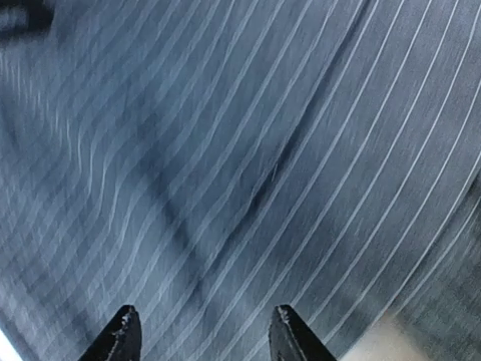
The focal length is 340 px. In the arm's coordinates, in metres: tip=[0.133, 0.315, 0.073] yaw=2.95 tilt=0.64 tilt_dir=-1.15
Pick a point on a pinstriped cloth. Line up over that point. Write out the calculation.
Pinstriped cloth: at (259, 116)
Spot straight below the gripper: (258, 271)
Offset right in the picture ~ 0.003 m
Offset up in the picture ~ 0.071 m
Picture right, in the arm's axes = (cos(yaw), sin(yaw)) = (cos(2.95), sin(2.95)) = (-0.982, 0.190)
Picture up, in the arm's axes = (-sin(yaw), cos(yaw)) = (-0.190, -0.982)
Move = offset right * picture right + offset up * picture up = 0.003 * (-0.982, 0.190) + 0.071 * (-0.190, -0.982) = (-0.016, -0.069) m
Goal = tip + move = (0.133, 0.315) + (-0.016, -0.069) = (0.117, 0.246) m
Length of the move = sqrt((-0.016)**2 + (-0.069)**2) = 0.071 m
Lined up before the move (within 0.02 m)? 0.071 >= 0.02, so no
